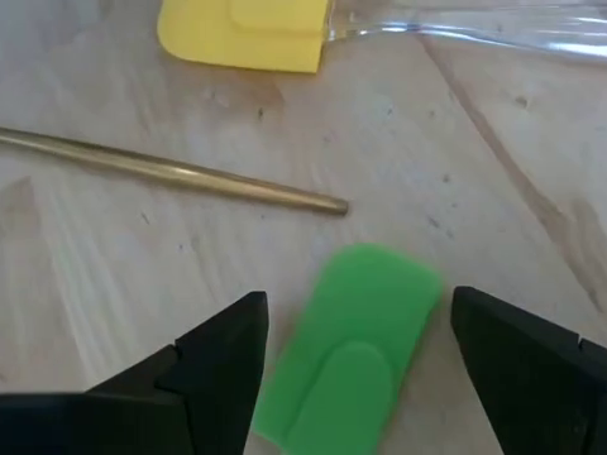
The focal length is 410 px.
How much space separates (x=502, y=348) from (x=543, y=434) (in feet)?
0.054

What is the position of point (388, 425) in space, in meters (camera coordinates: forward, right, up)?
(0.098, 0.021, -0.048)

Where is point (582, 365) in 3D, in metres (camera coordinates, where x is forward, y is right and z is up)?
(0.062, 0.044, -0.022)

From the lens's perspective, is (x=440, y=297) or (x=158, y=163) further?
(x=158, y=163)

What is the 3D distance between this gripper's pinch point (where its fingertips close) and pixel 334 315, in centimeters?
1.0

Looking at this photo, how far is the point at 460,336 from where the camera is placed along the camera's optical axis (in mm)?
99

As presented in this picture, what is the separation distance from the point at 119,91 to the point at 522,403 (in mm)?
143

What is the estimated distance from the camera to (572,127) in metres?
0.105

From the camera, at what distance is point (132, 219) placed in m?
0.126

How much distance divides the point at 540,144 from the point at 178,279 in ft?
0.347

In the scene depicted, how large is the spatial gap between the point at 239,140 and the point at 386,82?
0.047m

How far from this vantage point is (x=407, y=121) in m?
0.115

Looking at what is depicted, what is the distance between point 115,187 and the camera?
0.426 feet

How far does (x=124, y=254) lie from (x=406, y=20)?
11.0cm

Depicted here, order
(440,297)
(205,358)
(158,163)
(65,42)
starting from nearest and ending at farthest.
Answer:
(205,358), (440,297), (158,163), (65,42)

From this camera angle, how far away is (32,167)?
5.44 inches

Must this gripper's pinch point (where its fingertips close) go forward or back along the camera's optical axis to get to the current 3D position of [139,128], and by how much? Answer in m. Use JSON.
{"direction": "forward", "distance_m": 0.024}

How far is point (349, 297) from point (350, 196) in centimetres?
2.8

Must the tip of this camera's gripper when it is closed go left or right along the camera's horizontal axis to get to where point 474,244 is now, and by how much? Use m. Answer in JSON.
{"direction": "right", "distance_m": 0.030}

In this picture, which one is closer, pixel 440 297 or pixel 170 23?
pixel 440 297

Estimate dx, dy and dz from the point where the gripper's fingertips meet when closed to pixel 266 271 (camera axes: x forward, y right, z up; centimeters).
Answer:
(0.5, -2.5, 0.8)

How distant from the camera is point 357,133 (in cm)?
11.7

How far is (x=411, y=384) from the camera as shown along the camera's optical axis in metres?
0.099

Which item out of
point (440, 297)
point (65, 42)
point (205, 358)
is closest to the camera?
point (205, 358)

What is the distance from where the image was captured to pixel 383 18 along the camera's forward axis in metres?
0.124

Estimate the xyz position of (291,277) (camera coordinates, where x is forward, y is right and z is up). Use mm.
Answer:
(112, -3, -14)
